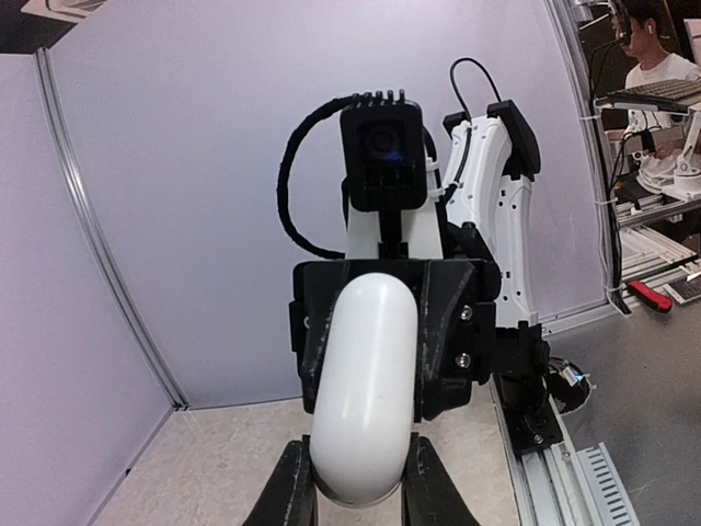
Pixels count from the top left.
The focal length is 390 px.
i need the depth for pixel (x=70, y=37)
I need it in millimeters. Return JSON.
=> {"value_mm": 623}
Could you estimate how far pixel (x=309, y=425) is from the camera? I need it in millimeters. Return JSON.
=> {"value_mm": 644}
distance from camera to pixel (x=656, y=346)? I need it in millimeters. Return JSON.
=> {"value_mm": 484}
